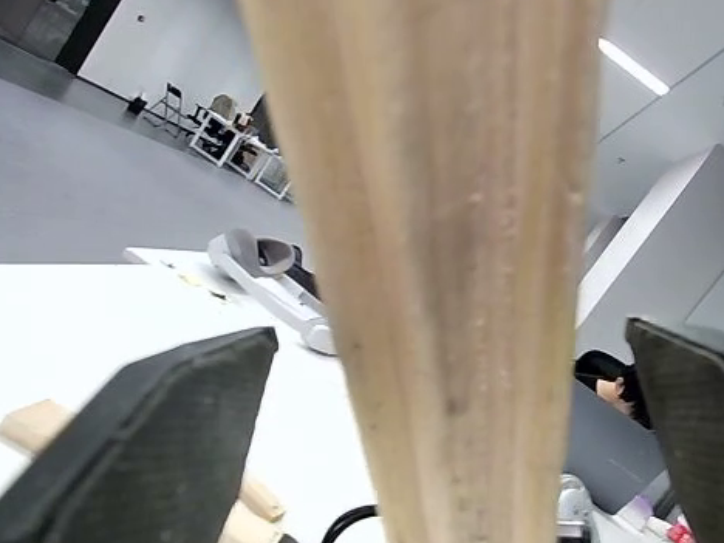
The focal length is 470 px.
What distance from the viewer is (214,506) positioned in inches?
3.01

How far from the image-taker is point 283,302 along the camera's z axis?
0.900 metres

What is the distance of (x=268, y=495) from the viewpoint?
40.7 cm

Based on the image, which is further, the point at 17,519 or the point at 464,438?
the point at 464,438

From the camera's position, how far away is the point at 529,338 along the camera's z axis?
0.064 m

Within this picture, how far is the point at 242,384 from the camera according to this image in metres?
0.089

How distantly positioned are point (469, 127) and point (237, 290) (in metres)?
0.886

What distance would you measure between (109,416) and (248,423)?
0.106 ft

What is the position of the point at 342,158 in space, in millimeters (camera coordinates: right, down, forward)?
(-2, -14, 63)

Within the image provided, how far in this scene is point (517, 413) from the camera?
6.8 centimetres

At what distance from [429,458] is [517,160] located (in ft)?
0.159

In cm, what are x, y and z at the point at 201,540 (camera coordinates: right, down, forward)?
(-2.5, 4.2, 7.3)

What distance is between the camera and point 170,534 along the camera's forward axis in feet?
0.215

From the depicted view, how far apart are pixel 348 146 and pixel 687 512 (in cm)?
8.1

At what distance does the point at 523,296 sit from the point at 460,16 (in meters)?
0.034

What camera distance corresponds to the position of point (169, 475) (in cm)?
6.6

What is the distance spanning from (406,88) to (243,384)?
61 mm

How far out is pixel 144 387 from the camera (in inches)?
2.64

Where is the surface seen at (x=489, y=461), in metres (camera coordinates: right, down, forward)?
(0.021, 0.031, 0.072)
